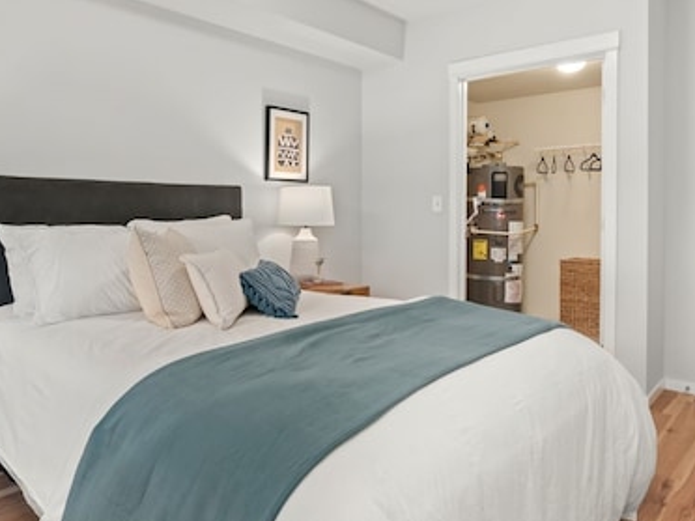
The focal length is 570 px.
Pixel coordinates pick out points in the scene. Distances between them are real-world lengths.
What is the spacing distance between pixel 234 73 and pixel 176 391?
2.68 meters

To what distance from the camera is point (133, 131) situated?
3.02m

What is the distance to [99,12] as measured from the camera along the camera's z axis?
277 centimetres

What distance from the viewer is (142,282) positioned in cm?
219

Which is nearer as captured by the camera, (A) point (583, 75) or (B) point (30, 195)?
(B) point (30, 195)

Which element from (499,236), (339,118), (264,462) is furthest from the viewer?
(499,236)

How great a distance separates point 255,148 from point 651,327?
2.66 m

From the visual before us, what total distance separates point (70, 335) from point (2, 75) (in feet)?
4.51

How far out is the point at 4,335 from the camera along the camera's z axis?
2.03 m

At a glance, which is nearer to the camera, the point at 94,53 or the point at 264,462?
the point at 264,462

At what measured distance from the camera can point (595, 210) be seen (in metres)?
5.71

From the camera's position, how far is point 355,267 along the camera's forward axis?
4762 mm

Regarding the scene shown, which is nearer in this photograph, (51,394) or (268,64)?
(51,394)

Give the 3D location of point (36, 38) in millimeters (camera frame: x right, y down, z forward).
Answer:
(-1514, -1081, 2520)

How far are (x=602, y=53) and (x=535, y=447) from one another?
2792mm

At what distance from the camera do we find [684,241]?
389 centimetres

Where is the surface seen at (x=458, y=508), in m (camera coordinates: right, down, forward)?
(0.22, 0.51, 1.25)

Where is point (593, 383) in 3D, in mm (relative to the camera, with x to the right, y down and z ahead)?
(777, 389, 1994)

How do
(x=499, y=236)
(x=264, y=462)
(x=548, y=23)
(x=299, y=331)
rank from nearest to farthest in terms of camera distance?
(x=264, y=462)
(x=299, y=331)
(x=548, y=23)
(x=499, y=236)

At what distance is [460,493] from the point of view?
1272mm

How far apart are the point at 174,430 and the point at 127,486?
18cm

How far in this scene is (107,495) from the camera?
53.6 inches

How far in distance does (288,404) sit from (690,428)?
9.19ft
